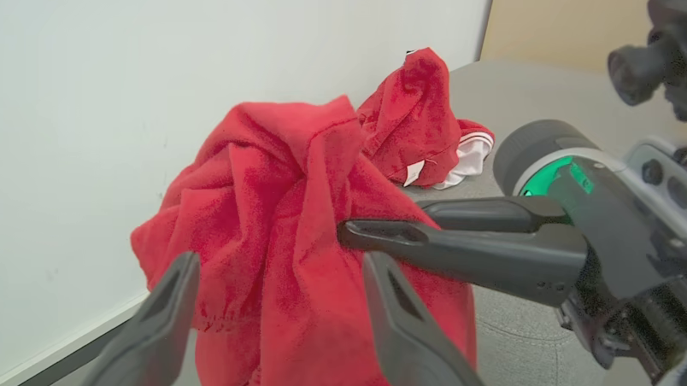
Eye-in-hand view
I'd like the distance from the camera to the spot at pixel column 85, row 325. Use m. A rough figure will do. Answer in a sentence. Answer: The z-distance from the camera to the spot at pixel column 85, row 325 is 0.64 m.
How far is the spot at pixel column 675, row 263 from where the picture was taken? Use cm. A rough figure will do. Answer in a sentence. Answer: The depth of the spot at pixel column 675, row 263 is 14 cm.
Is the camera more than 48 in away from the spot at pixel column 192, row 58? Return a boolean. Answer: false
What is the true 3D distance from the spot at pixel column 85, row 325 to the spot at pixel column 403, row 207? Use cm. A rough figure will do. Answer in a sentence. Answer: The spot at pixel column 85, row 325 and the spot at pixel column 403, row 207 sit about 71 cm from each other.
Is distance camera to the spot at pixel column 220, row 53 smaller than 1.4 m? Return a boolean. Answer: true
